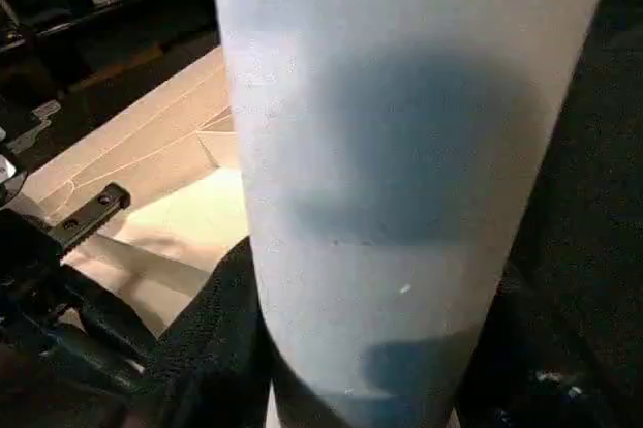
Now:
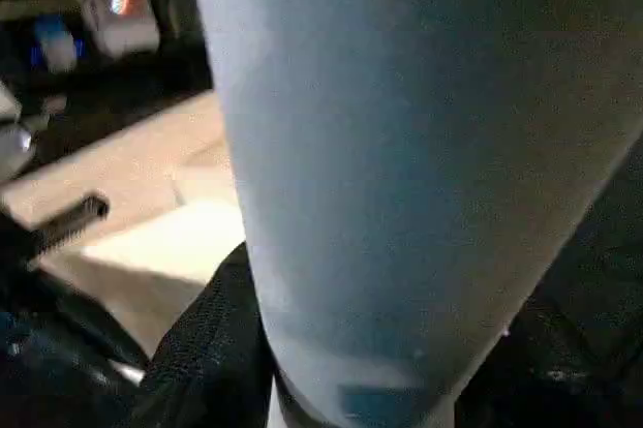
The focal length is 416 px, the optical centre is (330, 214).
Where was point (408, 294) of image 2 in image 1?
out of view
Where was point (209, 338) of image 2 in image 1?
on the gripper
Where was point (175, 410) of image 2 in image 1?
on the gripper
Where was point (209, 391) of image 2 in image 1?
on the gripper
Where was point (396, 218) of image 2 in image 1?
out of view
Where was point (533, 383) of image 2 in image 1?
on the gripper
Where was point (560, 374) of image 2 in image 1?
on the gripper
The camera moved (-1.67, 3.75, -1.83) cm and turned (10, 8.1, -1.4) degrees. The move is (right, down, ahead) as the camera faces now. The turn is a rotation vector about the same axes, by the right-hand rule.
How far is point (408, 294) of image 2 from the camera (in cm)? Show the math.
Same point in image 1: out of view, so can't triangulate
Depth: about 5.7 cm
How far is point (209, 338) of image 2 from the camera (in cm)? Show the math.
Same point in image 1: it moves with the camera, so can't triangulate
Depth: about 6.8 cm
